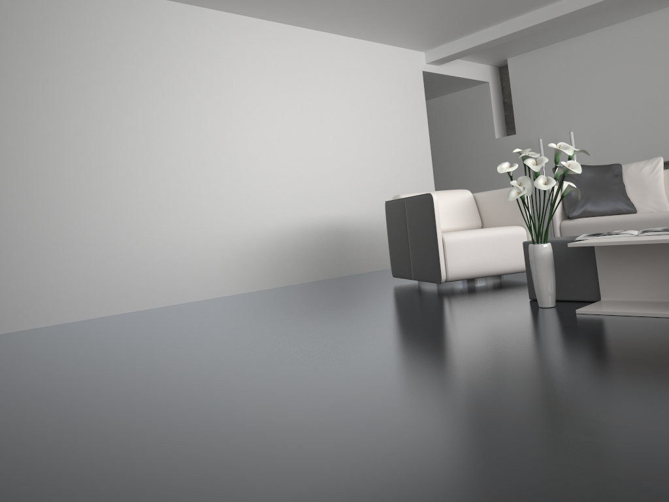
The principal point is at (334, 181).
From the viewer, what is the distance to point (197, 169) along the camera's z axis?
4.80 m

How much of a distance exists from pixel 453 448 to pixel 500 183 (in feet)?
22.5

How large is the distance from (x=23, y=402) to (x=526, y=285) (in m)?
2.92

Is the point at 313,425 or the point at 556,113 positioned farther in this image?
the point at 556,113

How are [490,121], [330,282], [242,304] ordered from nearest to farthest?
[242,304], [330,282], [490,121]

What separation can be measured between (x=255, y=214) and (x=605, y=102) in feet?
14.2

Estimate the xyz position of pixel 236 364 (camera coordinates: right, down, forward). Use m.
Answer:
(-0.38, 0.70, 2.20)

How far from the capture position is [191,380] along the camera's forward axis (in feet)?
6.61

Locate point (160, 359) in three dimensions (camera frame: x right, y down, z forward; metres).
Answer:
(-0.74, 0.75, 2.43)

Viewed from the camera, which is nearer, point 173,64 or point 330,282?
point 173,64

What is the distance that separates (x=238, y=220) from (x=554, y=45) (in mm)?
4614

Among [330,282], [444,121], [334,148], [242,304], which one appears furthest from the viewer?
[444,121]

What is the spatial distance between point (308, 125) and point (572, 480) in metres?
4.80

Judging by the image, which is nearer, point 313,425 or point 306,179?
point 313,425

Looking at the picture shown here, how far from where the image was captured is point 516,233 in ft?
13.1

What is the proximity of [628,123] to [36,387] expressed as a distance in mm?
6366

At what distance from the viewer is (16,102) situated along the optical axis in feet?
13.0

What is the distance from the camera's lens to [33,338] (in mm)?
3404

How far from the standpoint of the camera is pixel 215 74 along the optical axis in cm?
502

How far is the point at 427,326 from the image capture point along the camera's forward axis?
2.61 metres

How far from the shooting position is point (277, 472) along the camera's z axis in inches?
46.1

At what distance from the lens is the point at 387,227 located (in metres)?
4.62

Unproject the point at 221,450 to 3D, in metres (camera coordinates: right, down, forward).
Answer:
(-0.26, 0.62, 1.32)
